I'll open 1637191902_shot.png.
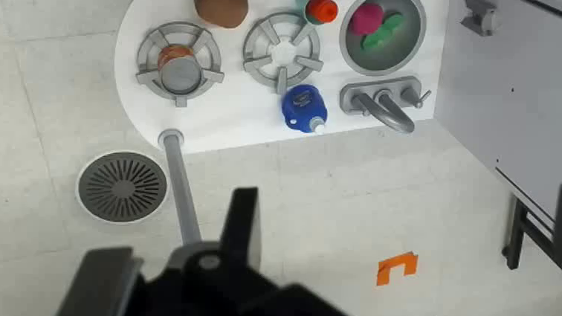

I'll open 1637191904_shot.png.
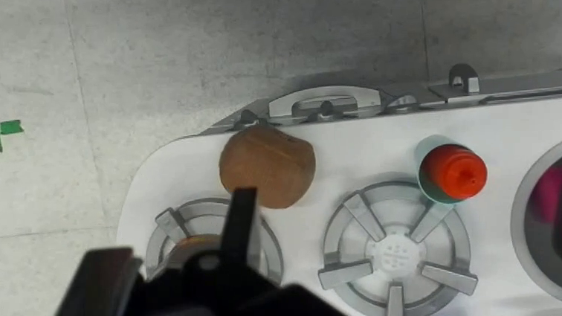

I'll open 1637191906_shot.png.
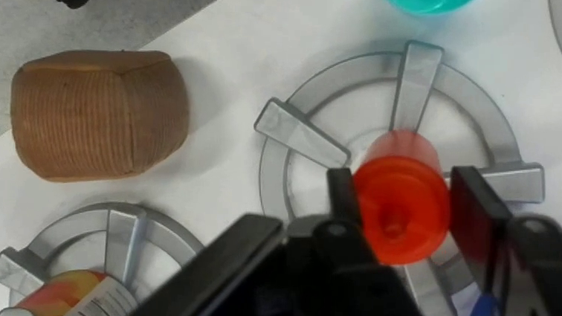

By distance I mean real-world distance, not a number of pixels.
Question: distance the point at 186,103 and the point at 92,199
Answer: 3.6 in

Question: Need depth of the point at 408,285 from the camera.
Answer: 10.9 in

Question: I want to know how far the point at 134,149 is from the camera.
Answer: 9.5 in

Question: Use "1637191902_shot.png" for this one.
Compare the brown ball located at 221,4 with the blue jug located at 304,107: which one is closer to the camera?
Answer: the brown ball

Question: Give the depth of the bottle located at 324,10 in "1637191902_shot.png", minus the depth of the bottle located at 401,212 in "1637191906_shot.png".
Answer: 27.4 in

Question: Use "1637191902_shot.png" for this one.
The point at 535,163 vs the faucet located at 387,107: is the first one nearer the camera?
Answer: yes

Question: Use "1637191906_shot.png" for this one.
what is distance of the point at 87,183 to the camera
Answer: 12.6 in

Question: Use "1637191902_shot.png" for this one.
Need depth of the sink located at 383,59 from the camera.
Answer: 39.0 in

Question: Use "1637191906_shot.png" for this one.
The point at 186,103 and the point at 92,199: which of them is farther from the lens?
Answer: the point at 92,199

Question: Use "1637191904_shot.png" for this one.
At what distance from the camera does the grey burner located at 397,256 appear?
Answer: 19.4 in

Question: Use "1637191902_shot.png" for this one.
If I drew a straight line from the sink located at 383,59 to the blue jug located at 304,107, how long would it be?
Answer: 7.0 in

